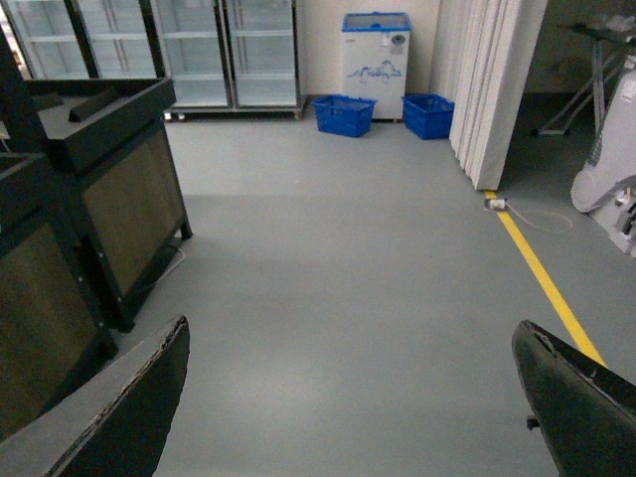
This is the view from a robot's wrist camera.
The real-world distance between the surface at 14,365 and the surface at 136,406 is approximately 108 cm.
Going straight from the surface at 562,425 to the surface at 71,424 covers 9 cm.
In the comparison between the surface at 5,291 and the surface at 562,425, the closer to the camera is the surface at 562,425.
The camera sees the surface at 14,365 at a depth of 90 cm.
The estimated depth of the surface at 136,406 from the camera is 8 cm.
The surface at 565,424 lies at roughly 8 cm from the camera.
Of the surface at 76,201 and the surface at 71,424, the camera is closer to the surface at 71,424.
